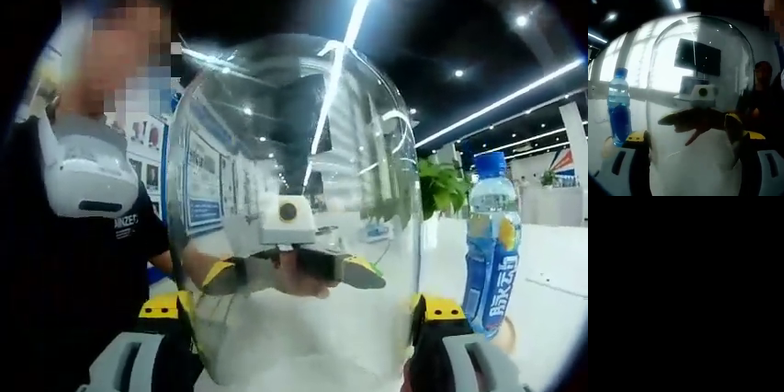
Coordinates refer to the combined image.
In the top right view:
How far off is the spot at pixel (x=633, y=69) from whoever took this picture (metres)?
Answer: 1.56 m
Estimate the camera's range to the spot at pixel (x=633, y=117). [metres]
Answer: 0.44 m
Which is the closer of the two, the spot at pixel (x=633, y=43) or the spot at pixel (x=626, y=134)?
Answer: The spot at pixel (x=626, y=134)
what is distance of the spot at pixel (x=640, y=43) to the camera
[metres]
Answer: 1.61 m
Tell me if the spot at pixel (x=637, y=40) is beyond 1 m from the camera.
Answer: Yes
